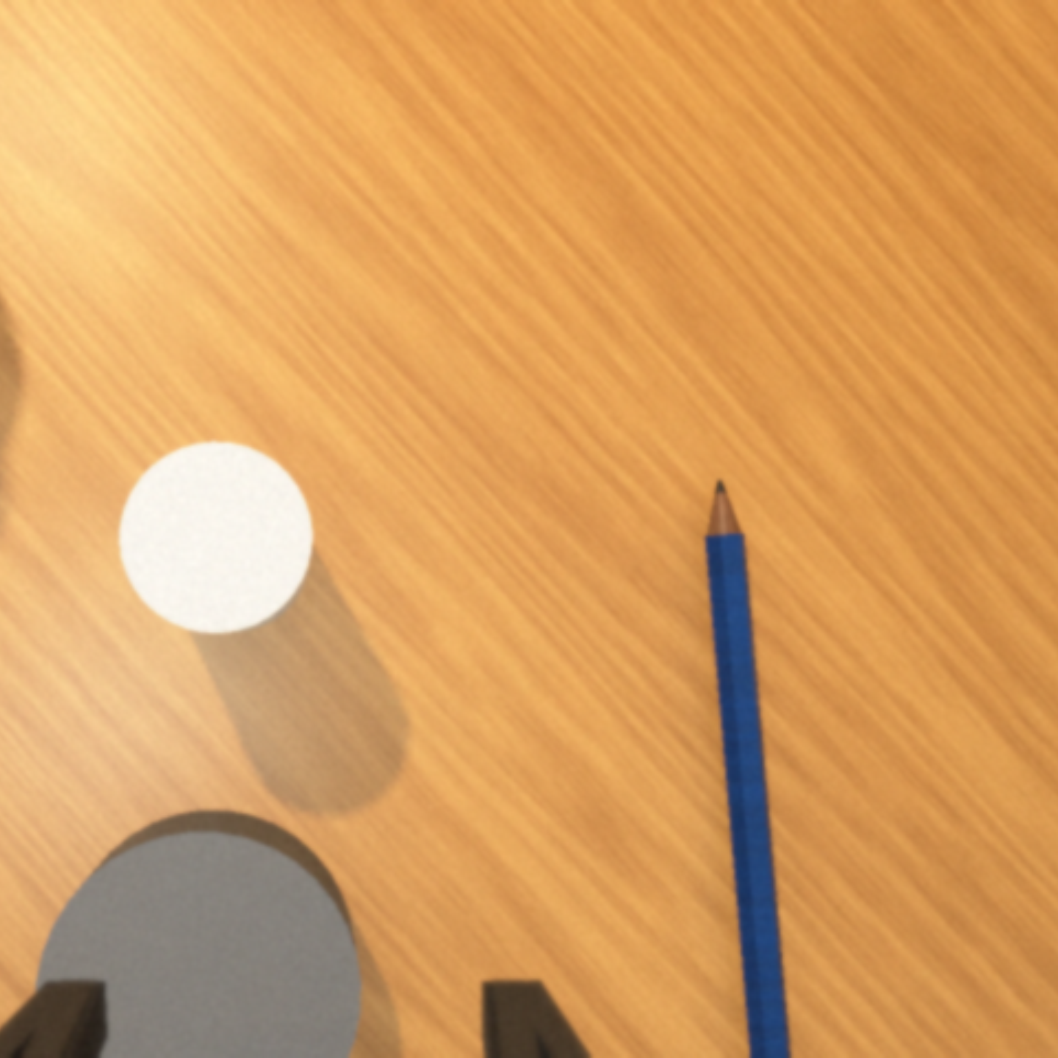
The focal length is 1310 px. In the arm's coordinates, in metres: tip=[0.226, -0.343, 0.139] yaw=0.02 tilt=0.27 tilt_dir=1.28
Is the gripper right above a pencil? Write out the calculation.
Pencil: pixel (746, 783)
Spot straight below the gripper: (297, 797)
Error right in the image ≈ 0.082 m
Error up in the image ≈ 0.002 m
Image right, in the arm's axes = (cos(yaw), sin(yaw)) = (cos(0.02), sin(0.02)) = (1.000, 0.020)
Image up, in the arm's axes = (-sin(yaw), cos(yaw)) = (-0.020, 1.000)
Move = error right · image right + error up · image up = 0.082 · (1.000, 0.020) + 0.002 · (-0.020, 1.000) = (0.082, 0.004) m
Goal = tip + move = (0.226, -0.343) + (0.082, 0.004) = (0.308, -0.339) m
Distance to move = √(0.082² + 0.004²) = 0.082 m
Lined up (within 0.02 m)? 0.082 ≥ 0.02, so no
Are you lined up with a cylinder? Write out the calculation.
Cylinder: pixel (212, 944)
Spot straight below the gripper: (297, 797)
Error right in the image ≈ -0.014 m
Error up in the image ≈ -0.020 m
Image right, in the arm's axes = (cos(yaw), sin(yaw)) = (cos(0.02), sin(0.02)) = (1.000, 0.020)
Image up, in the arm's axes = (-sin(yaw), cos(yaw)) = (-0.020, 1.000)
Move = error right · image right + error up · image up = -0.014 · (1.000, 0.020) + (-0.020) · (-0.020, 1.000) = (-0.014, -0.020) m
Goal = tip + move = (0.226, -0.343) + (-0.014, -0.020) = (0.212, -0.363) m
Distance to move = √((-0.014)² + (-0.020)²) = 0.024 m
Lined up (within 0.02 m)? 0.024 ≥ 0.02, so no
